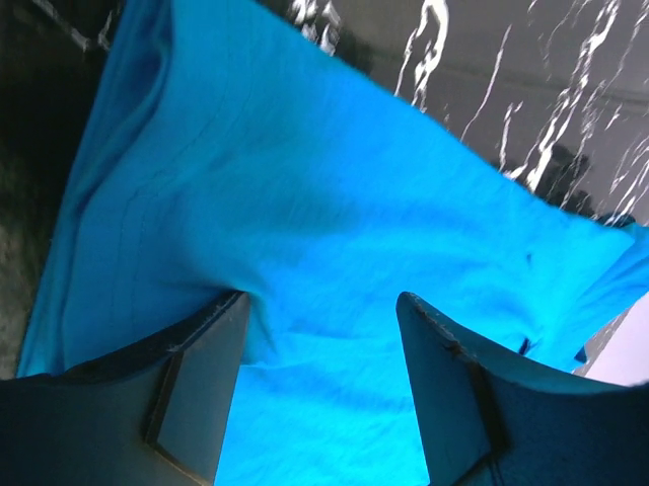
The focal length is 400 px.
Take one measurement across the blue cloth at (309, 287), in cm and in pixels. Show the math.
Real span ~ 17.2 cm
Endpoints: (225, 441), (409, 107)
Apparent span = sqrt((409 - 225)**2 + (441 - 107)**2) = 381 px
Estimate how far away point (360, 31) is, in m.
0.130
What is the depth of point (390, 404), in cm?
25.4
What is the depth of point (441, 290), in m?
0.232
